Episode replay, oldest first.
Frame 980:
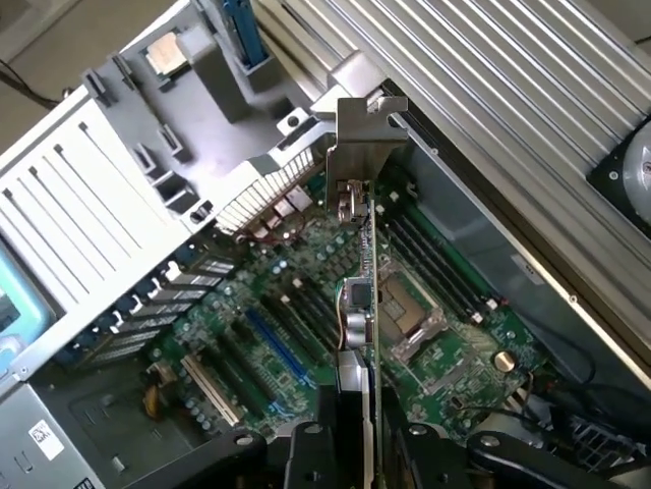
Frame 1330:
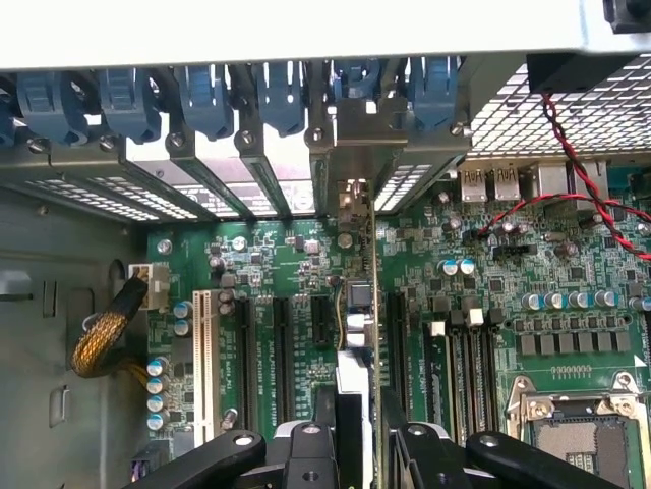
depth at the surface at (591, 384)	8 inches
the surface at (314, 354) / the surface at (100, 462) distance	4 inches
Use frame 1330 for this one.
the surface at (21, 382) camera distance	5 inches
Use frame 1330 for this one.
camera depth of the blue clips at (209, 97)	4 inches
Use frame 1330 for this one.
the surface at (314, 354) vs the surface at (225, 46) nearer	the surface at (225, 46)
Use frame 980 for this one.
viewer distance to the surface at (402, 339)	16 inches
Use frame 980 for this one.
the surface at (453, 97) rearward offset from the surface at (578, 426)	3 inches
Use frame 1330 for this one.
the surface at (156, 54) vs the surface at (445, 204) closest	the surface at (156, 54)
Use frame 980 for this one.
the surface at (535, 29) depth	18 inches
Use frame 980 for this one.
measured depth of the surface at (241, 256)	17 inches
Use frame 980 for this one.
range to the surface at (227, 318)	17 inches
